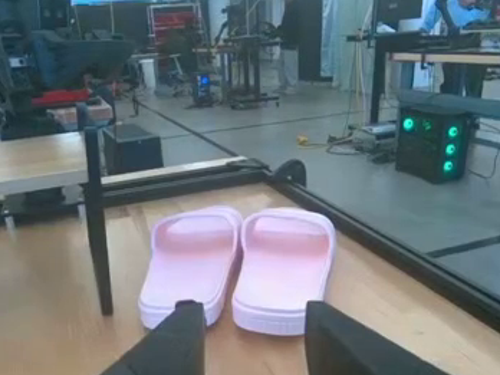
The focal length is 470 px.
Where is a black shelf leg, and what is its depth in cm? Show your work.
Pixel: (96, 224)
Edges: (87, 128), (103, 316)
Size in pixels = sqrt((103 - 87)**2 + (316 - 128)**2) = 189 px
Real size ~ 18.1 cm
Distance from the camera = focal length * real size / size in pixels = 470 * 18.1 / 189 = 45.0 cm
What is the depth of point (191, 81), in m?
4.76
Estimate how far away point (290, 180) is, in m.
0.77
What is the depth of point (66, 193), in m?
0.72
